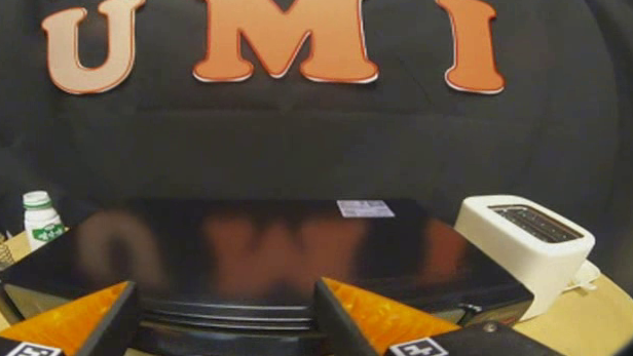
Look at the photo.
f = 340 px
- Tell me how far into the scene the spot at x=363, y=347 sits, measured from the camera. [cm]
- 9.9 cm.
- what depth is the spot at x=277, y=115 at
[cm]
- 65.5 cm.
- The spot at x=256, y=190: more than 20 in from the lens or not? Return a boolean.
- True
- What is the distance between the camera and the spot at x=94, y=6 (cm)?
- 55.6 cm.
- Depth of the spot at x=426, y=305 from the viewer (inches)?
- 6.4 in.
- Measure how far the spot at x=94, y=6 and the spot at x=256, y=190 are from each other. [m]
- 0.632 m.
